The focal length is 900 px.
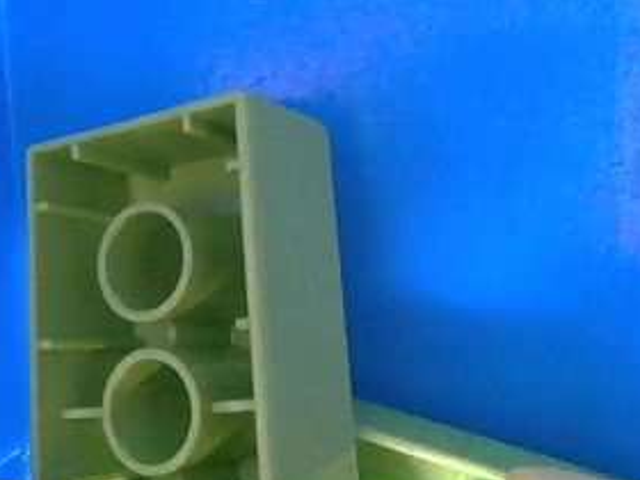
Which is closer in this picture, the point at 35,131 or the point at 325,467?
the point at 325,467

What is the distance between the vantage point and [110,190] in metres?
0.121

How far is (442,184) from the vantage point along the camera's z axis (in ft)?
0.374

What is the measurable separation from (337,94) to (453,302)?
0.031m

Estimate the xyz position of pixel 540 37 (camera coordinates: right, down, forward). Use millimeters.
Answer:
(27, -25, 109)

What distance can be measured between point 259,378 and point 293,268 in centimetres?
1.4

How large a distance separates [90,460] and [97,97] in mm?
49

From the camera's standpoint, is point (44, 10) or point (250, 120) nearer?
point (250, 120)

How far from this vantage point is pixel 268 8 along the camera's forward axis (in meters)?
0.115

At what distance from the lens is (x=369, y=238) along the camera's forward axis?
117mm

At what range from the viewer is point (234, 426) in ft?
0.355

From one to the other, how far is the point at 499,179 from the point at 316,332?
1.18 inches

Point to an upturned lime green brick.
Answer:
[179, 410]

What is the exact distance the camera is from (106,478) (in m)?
0.113

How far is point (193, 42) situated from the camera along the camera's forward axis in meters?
0.118

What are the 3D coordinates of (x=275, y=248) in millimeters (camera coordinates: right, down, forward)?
(-5, 1, 99)

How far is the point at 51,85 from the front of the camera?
0.124m
